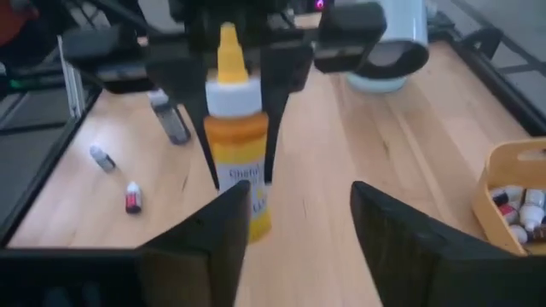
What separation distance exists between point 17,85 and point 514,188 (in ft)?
3.039

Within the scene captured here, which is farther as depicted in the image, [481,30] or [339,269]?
[481,30]

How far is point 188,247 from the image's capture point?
6.2 centimetres

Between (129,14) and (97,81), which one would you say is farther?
(129,14)

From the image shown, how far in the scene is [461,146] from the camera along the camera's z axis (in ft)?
1.230

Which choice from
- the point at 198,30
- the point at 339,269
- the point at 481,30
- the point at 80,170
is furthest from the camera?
the point at 481,30

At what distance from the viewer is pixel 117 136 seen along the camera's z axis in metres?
0.482

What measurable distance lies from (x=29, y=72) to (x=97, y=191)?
437 mm

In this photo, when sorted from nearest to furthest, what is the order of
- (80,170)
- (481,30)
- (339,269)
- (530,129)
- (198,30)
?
(198,30), (339,269), (530,129), (80,170), (481,30)

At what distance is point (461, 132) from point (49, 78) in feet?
2.651

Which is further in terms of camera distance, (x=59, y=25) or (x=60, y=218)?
(x=59, y=25)

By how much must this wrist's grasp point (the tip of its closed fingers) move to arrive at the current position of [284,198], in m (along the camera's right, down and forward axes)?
(0.004, 0.040, 0.250)

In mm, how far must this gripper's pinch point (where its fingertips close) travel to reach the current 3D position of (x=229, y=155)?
50

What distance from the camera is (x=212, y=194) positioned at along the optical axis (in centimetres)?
37.8

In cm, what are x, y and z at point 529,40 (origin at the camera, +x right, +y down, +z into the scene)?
(176.0, -77.2, 189.4)

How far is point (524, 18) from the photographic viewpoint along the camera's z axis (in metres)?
2.087

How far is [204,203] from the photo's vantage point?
369 mm

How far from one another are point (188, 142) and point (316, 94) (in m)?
0.234

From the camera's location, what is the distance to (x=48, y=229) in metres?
0.373

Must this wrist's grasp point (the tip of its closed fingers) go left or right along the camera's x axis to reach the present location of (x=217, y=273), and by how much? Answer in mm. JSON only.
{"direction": "left", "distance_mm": 25}

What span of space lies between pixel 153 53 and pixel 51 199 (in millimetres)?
384

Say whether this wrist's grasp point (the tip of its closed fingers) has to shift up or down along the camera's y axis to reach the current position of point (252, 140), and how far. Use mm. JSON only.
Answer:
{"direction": "up", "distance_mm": 25}

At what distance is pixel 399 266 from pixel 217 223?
49 mm

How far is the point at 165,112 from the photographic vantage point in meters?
0.397

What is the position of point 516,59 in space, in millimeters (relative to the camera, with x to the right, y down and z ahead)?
(1575, -606, 1780)

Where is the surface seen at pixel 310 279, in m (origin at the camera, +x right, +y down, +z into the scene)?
(0.040, 0.133, 0.290)

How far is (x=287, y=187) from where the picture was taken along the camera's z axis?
369mm
